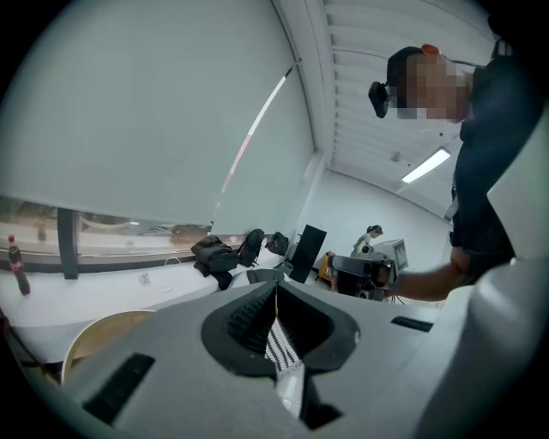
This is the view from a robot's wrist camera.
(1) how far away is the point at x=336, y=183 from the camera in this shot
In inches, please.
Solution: 124.2 inches.
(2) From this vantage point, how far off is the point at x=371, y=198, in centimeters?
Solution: 280.8 centimeters.
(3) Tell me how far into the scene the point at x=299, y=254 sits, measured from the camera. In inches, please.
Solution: 88.6 inches.
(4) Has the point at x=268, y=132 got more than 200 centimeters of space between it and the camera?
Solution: No.
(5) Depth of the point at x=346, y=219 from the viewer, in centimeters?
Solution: 298.7 centimeters.
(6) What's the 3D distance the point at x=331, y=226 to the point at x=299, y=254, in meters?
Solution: 1.374 meters.
